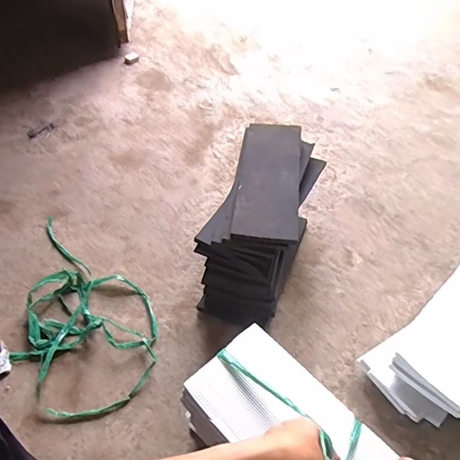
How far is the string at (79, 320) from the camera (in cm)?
80.6
